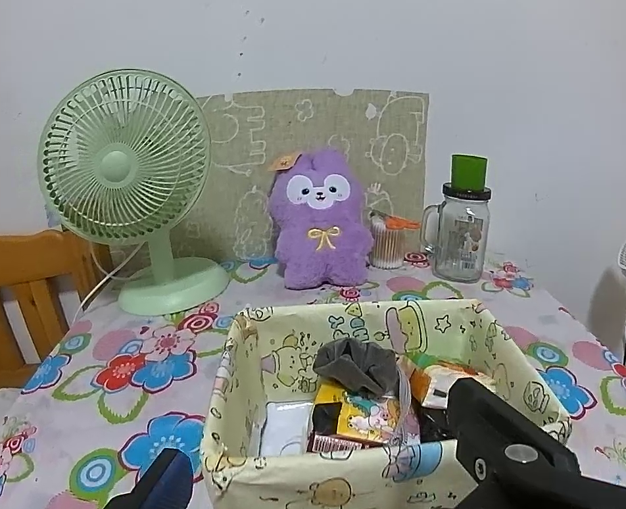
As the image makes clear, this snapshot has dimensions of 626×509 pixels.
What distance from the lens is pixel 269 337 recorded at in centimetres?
30.4

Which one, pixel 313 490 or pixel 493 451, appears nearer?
pixel 493 451

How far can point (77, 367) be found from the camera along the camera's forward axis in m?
0.406

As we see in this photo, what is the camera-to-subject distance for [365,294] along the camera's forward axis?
0.543 m

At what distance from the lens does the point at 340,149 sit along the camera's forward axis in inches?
25.59

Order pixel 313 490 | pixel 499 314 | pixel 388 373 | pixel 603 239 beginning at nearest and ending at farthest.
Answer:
pixel 313 490, pixel 388 373, pixel 499 314, pixel 603 239

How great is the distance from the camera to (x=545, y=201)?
689 mm

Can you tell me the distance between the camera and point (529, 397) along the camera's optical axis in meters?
0.208

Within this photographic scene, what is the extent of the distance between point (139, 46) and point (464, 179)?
0.552 m

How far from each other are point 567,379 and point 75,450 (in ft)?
1.594

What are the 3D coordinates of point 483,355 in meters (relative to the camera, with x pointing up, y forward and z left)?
(-0.071, 0.274, -0.126)

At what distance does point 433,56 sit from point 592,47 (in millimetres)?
352

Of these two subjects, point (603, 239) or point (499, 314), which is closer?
point (499, 314)

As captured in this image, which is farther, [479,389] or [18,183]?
[18,183]

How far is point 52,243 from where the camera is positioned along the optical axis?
2.027 ft

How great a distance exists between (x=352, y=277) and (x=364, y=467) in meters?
0.413

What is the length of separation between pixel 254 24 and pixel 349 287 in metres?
0.448

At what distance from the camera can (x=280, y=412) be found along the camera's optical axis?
314mm

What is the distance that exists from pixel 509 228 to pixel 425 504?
641 millimetres

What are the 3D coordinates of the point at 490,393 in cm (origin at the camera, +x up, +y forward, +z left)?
(-3.5, 9.5, -4.7)

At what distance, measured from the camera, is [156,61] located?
57.6cm

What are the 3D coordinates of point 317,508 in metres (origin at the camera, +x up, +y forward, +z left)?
(-0.123, 0.170, -0.001)

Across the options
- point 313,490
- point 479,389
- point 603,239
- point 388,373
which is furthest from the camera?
point 603,239
